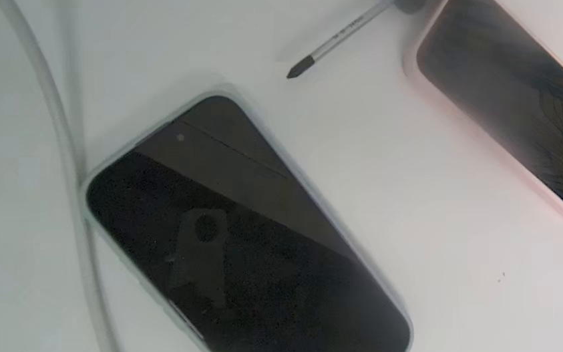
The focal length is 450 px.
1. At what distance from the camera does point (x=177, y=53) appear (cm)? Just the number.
22
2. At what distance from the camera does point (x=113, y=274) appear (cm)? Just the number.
21
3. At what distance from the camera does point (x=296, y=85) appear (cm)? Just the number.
23
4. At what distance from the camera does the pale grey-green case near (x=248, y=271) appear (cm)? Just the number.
21
